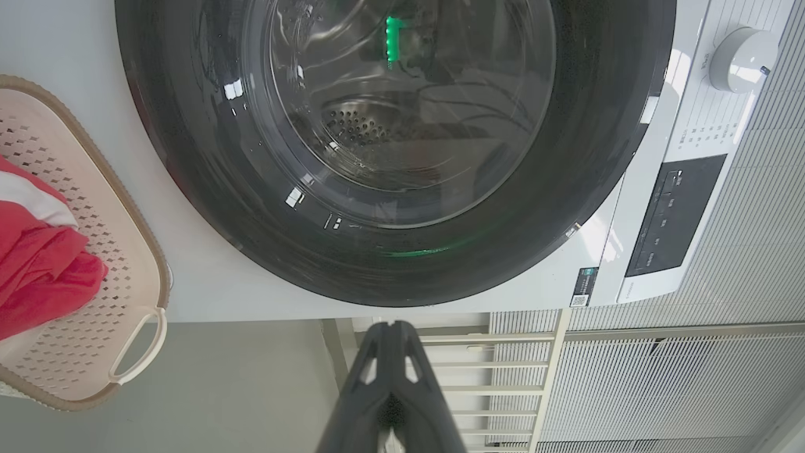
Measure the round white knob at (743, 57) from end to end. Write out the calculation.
True size ~ 5.8 cm
Endpoints: (736, 93), (750, 28)
Size in the image = sqrt((750 - 736)**2 + (93 - 28)**2) = 66 px
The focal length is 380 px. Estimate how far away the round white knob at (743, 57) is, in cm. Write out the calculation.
Distance = focal length * true size / size in the image = 380 * 5.8 / 66 = 33.4 cm
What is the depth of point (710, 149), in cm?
40.9
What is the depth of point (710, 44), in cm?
34.7
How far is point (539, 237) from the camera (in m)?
0.41
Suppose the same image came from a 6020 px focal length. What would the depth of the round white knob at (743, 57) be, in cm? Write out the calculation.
Distance = focal length * true size / size in the image = 6020 * 5.8 / 66 = 529.0 cm
